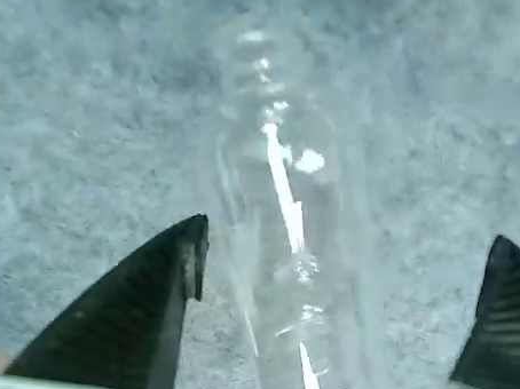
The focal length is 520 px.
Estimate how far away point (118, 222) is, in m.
0.168
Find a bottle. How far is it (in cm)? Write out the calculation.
Position in the image: (308, 306)
Opposite edges: (222, 229), (353, 203)
Apparent size = sqrt((353 - 222)^2 + (229 - 203)^2) = 134 px
True size: about 4.2 cm
Depth = focal length * true size / apparent size = 520 * 4.2 / 134 = 16.3 cm
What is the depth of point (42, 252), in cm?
17.7
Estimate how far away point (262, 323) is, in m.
0.183
